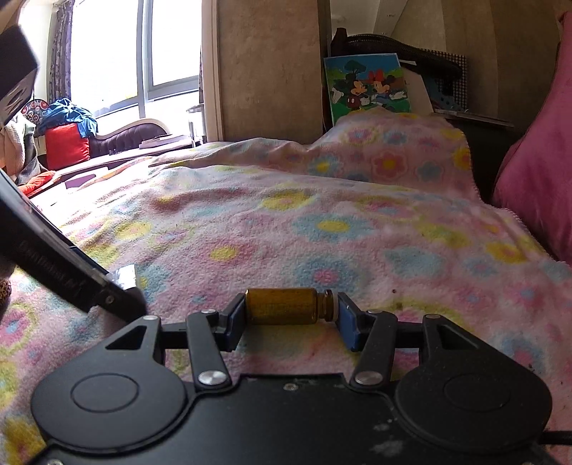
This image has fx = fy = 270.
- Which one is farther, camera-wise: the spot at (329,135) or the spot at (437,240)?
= spot at (329,135)
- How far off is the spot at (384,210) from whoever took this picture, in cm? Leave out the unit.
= 26.3
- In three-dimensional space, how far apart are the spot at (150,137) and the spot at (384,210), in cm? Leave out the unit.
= 172.5
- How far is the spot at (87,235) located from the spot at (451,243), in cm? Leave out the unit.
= 40.2
